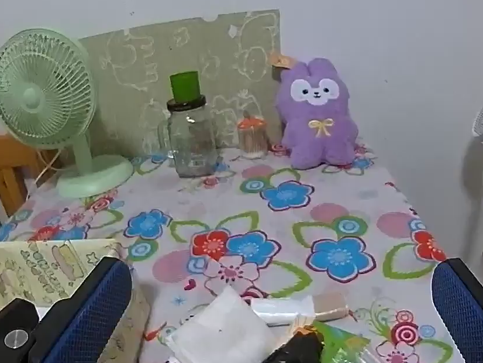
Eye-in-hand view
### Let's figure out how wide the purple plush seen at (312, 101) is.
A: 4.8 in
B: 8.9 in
A: 4.8 in

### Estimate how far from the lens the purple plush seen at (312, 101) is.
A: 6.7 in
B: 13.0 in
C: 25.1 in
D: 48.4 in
C: 25.1 in

